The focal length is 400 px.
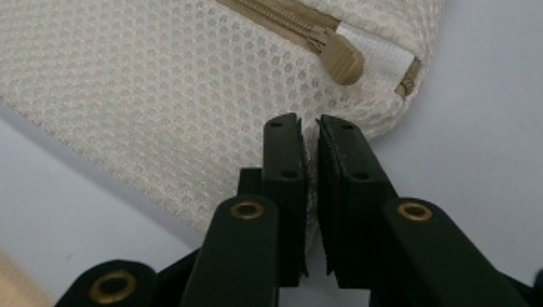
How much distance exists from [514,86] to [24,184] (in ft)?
0.586

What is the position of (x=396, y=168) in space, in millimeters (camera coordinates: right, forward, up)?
(41, 130, -5)

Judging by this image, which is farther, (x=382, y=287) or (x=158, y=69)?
(x=158, y=69)

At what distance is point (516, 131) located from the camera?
4.91 inches

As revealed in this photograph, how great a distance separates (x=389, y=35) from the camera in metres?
0.116

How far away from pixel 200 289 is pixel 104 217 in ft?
0.334

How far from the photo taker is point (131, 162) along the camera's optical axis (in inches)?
4.74

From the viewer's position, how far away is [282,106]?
0.120 meters

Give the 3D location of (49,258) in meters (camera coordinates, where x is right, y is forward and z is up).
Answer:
(-0.077, 0.140, -0.037)

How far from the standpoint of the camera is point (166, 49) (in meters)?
0.137

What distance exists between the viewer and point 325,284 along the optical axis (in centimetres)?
12.7

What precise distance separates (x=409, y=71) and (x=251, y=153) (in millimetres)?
54

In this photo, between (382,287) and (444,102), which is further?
(444,102)

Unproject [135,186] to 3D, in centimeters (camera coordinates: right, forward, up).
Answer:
(-4.1, 11.9, -1.0)

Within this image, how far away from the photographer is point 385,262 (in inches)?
2.86

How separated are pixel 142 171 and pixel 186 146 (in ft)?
0.049

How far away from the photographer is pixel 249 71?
0.124 meters

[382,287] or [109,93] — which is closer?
[382,287]

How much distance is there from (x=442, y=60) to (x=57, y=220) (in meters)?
0.148

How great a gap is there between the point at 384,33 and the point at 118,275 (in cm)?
9.6

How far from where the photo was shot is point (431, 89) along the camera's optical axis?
0.426 feet
